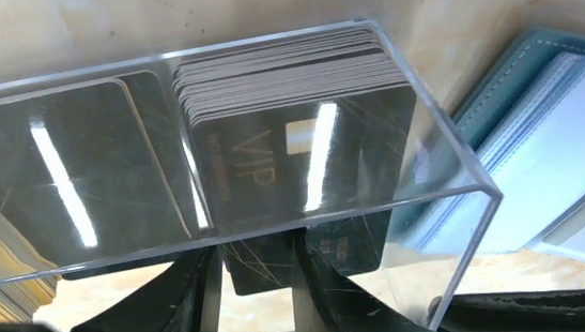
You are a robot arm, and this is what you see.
The camera sees point (483, 125) at a depth of 0.161 metres.
The estimated distance from point (483, 125) to point (514, 2) is 0.041 metres.
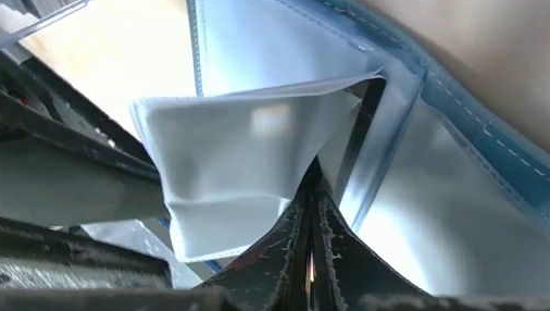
The camera sees point (77, 221) at a depth of 0.140 metres.
The estimated distance from point (455, 58) to point (99, 189) is 0.097 metres.
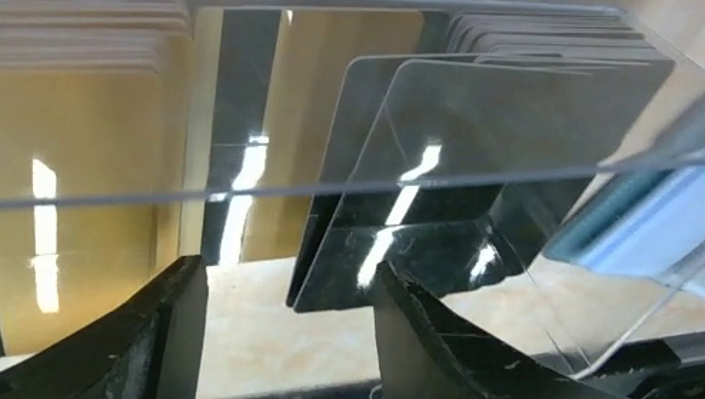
The camera sees point (555, 166) at a depth of 0.126 metres.
The estimated distance from point (396, 22) to point (67, 125) is 0.076 metres.
